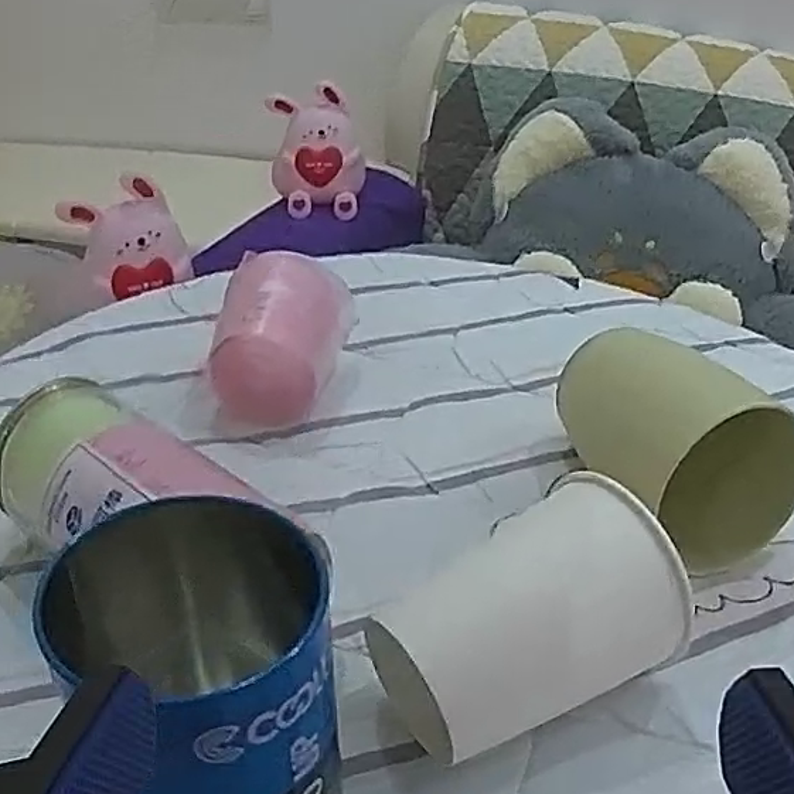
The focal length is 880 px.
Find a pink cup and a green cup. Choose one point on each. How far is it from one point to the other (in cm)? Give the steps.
Pink cup: at (280, 330), depth ≈ 39.0 cm
Green cup: at (658, 419), depth ≈ 32.2 cm
Offset across the image ≈ 16.0 cm
Depth offset = 39.0 - 32.2 = 6.8 cm
Straight-line distance = sqrt(offset across the image^2 + depth offset^2) = sqrt(16.0^2 + 6.8^2) = 17.4 cm
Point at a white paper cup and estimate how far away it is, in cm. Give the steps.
Position in the image: (572, 597)
Opposite edges: (474, 546), (586, 701)
Apparent size = sqrt((586 - 474)^2 + (701 - 546)^2) = 191 px
True size ≈ 5.9 cm
Depth = focal length * true size / apparent size = 880 * 5.9 / 191 = 27.2 cm
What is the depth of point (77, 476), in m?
0.280
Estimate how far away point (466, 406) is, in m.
0.429
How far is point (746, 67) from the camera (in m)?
1.013
